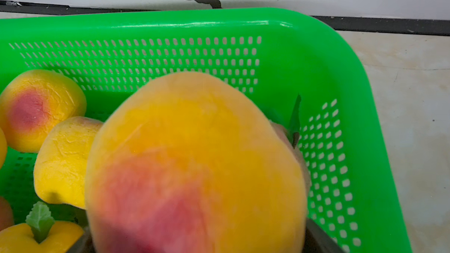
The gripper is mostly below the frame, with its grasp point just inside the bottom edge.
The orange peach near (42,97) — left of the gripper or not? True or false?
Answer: True
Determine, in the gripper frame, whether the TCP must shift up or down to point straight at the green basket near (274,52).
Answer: up
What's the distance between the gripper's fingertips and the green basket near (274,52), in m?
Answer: 0.158
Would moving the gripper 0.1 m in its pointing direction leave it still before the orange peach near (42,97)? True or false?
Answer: True
